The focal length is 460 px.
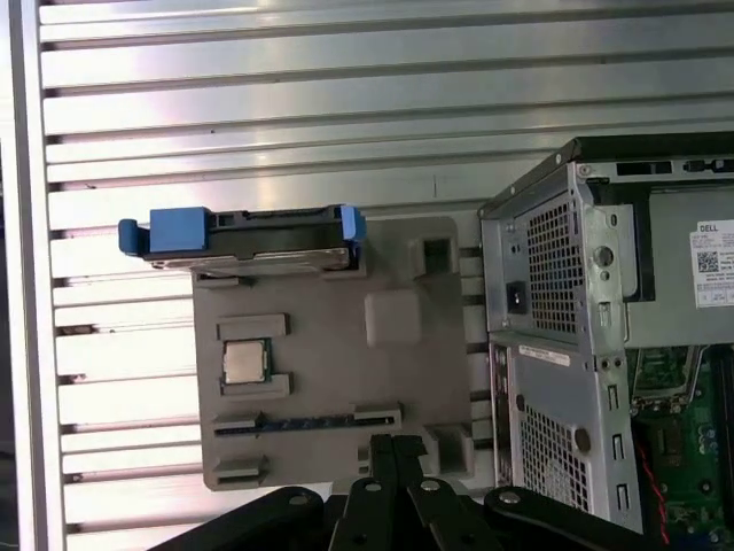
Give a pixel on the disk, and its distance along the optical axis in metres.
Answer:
[247, 235], 0.221 metres

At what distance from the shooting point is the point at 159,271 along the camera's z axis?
14.77 inches

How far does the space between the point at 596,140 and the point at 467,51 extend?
0.22m

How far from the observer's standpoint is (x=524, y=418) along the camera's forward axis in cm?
29.8

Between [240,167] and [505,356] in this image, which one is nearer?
[505,356]

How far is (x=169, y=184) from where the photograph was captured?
14.85 inches

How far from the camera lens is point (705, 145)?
8.39 inches

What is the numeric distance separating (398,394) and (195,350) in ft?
0.55

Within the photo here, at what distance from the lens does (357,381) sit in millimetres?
366

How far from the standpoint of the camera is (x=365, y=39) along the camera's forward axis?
387 millimetres

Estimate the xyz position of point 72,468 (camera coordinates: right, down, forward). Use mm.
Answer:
(-237, 153, 365)

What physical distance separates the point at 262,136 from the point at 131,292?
0.17 metres

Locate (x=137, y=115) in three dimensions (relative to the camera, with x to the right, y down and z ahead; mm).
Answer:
(-191, -139, 379)

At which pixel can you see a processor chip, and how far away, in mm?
(244, 359), 355 mm

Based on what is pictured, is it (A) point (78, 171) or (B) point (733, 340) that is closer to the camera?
(B) point (733, 340)

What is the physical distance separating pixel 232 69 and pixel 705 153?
0.34 m

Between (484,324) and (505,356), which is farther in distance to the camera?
(484,324)

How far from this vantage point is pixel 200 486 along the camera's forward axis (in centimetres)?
36.7

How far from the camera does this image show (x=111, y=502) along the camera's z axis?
36.5 cm

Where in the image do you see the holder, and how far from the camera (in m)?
(334, 378), 0.365 m
